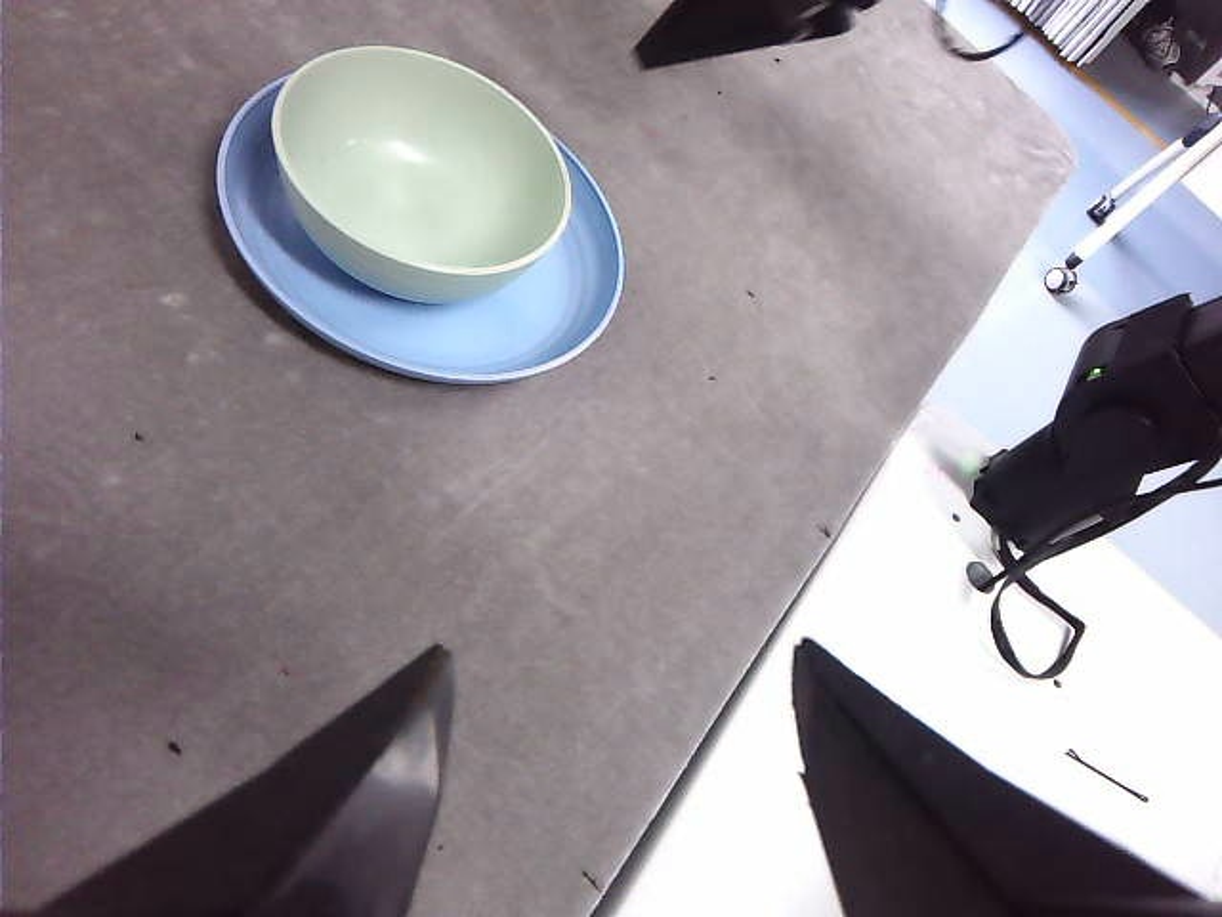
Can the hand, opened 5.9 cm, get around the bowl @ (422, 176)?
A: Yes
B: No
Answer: B
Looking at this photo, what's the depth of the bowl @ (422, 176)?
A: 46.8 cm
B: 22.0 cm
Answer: A
